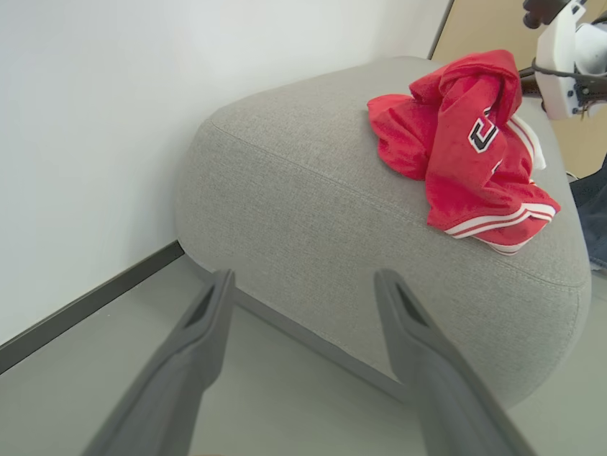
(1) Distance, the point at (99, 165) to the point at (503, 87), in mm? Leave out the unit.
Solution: 460
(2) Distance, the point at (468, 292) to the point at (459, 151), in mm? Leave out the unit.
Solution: 143
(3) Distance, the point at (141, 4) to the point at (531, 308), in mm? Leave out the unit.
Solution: 524
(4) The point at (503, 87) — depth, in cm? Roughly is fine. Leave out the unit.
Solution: 32
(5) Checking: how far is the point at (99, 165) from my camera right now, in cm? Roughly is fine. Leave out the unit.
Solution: 45
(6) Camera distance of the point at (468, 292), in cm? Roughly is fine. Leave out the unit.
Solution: 35
